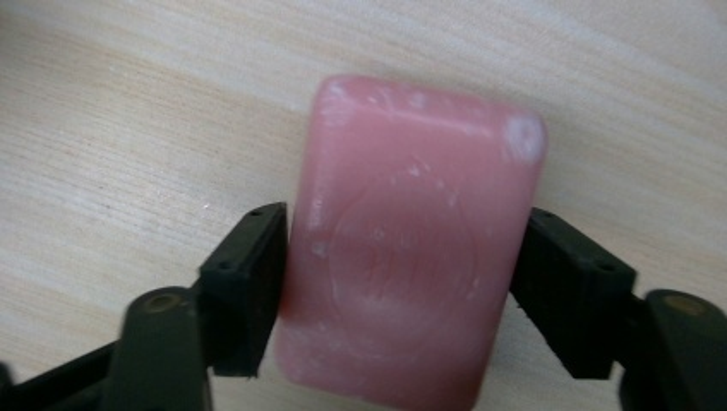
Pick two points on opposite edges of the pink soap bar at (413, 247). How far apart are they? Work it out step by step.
Actual size ≈ 4.7 cm
Opposite edges: (294, 223), (513, 267)
Apparent size = sqrt((513 - 294)^2 + (267 - 223)^2) = 223 px
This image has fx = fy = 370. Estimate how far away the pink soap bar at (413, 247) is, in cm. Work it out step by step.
Distance from the camera = focal length * actual size / apparent size = 370 * 4.7 / 223 = 7.8 cm
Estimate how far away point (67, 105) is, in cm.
11.6
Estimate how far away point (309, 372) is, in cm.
8.4
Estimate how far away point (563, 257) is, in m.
0.07
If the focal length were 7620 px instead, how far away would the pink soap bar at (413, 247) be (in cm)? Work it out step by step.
Distance from the camera = focal length * actual size / apparent size = 7620 * 4.7 / 223 = 160.6 cm
